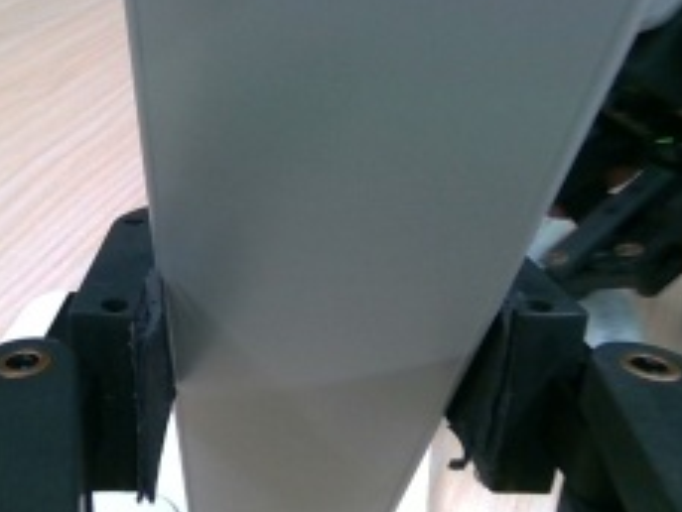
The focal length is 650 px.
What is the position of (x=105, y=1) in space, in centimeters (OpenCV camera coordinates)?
(-19.1, -20.8, 49.6)

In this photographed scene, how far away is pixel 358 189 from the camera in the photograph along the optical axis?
70 millimetres

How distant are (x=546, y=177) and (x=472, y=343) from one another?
2.6 centimetres

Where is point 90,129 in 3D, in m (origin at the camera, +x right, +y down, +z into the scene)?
(-0.152, -0.077, 0.373)

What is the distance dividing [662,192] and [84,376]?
0.196 m

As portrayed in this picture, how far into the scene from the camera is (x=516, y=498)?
0.817ft

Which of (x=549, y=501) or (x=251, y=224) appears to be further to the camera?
(x=549, y=501)

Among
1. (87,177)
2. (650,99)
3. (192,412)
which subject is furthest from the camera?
(87,177)

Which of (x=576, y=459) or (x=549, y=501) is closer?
(x=576, y=459)

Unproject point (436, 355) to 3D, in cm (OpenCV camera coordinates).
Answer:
(1.2, 1.3, 8.7)

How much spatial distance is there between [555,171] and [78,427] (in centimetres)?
5.3

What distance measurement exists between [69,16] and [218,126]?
487mm

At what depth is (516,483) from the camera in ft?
0.292

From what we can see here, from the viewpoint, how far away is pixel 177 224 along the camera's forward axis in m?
0.074

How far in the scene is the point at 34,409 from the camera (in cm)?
5.9

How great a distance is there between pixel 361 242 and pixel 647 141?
190mm

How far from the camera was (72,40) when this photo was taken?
446mm

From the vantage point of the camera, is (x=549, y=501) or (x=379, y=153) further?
(x=549, y=501)

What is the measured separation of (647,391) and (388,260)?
30 mm

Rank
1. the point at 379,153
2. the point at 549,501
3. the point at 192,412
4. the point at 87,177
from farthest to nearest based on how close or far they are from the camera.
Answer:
the point at 87,177
the point at 549,501
the point at 192,412
the point at 379,153

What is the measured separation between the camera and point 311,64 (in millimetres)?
60

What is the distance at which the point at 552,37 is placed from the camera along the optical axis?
58mm

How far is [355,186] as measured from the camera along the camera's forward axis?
69 millimetres
